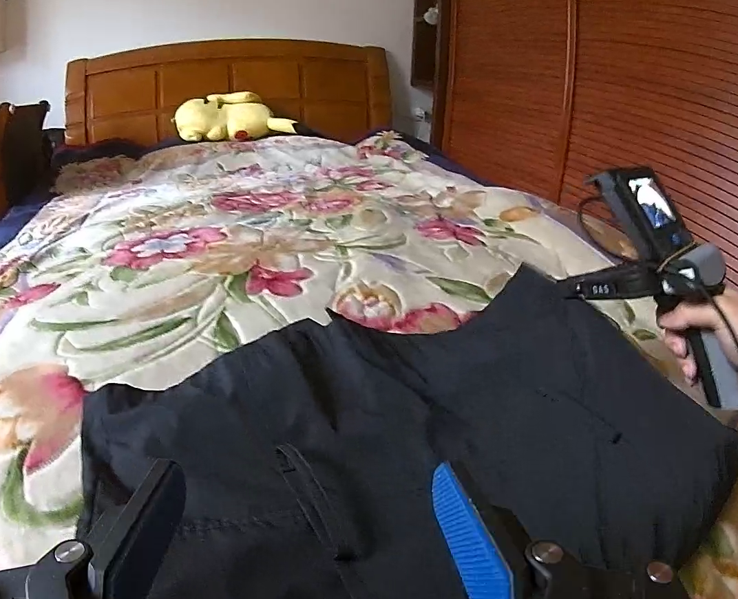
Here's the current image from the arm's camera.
**Give me the depth of the spot at column 379, row 510. Answer in centimetres. Roughly is fine. Just the number.**
22

**What is the depth separation between the spot at column 46, row 332 and the spot at column 33, row 302, the farther of the two, in centimetres? Roughly is fine. Just the number.**
6

**Does the spot at column 207, row 276 lie beyond 30 centimeters of the camera?**
yes

**the depth at the spot at column 435, row 260, in centimetres? Roughly is fine. Just the number.**
63

**How far is the spot at column 235, row 69 from where the picture was taken, in centimetres? Roughly is fine. Just the number.**
153

